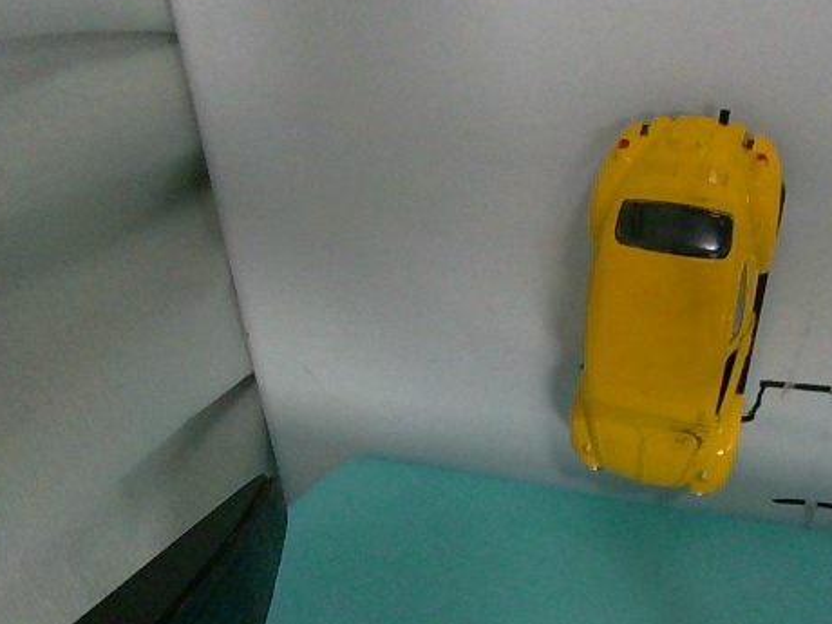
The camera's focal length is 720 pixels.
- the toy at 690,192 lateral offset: Right by 4 cm
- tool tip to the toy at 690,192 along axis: 8 cm
